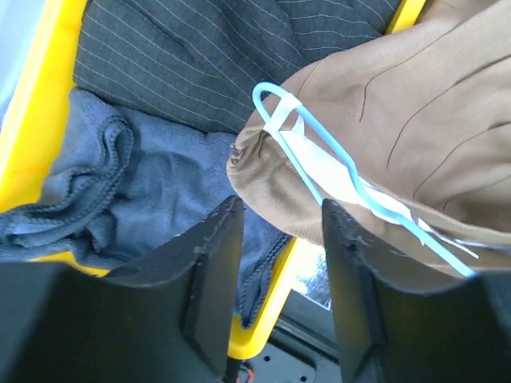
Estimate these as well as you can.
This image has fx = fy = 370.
Operator: Pulling the yellow plastic bin located at (28, 145) to centre it in the picture: is the trailing edge its right or left side?
Robot: left
Operator: If this photo were flipped top-to-bottom, on which side of centre would the tan cloth located at (457, 110) be: right or left?
Robot: right
Operator: Ignoring the half of the frame that the part of the yellow plastic bin located at (28, 145) is in, which half remains to look at, left or right?
Robot: right
